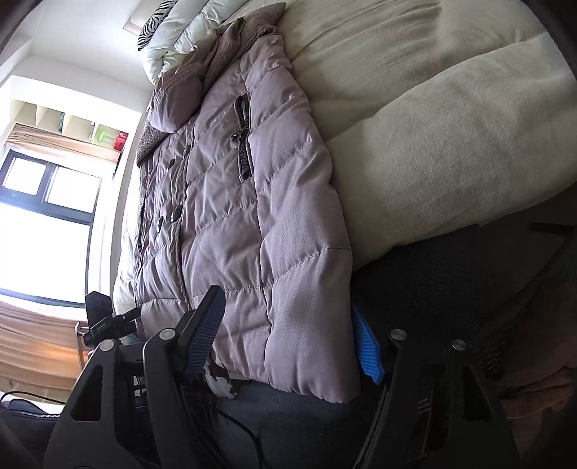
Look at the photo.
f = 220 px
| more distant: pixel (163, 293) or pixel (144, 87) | pixel (144, 87) |
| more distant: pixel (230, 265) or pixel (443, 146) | pixel (230, 265) |
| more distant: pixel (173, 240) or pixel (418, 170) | pixel (173, 240) |
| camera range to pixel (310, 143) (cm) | 13.8 |
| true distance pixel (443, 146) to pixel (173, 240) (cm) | 30.2 |
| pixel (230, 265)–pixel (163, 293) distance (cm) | 17.0 |
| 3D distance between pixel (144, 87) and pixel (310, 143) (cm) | 255.1 |
